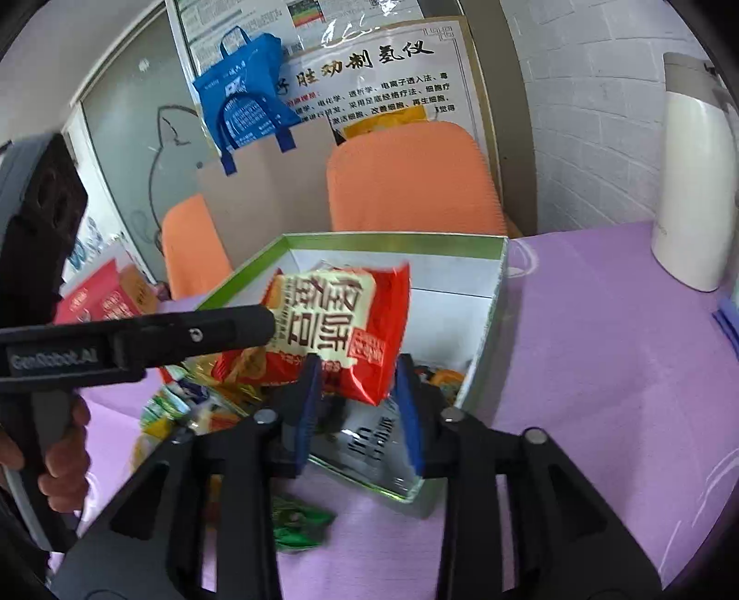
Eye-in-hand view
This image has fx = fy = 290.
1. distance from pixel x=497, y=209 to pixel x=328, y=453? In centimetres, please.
About 55.7 centimetres
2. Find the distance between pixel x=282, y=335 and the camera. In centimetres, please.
About 14.2 centimetres
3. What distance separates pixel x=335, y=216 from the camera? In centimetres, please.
About 60.6 centimetres
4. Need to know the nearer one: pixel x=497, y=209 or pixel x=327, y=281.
Pixel x=327, y=281
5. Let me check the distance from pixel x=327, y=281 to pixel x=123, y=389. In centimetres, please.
About 39.9 centimetres
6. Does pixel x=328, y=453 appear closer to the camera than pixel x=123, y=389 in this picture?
Yes
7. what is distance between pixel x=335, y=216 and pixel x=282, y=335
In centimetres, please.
About 49.9 centimetres
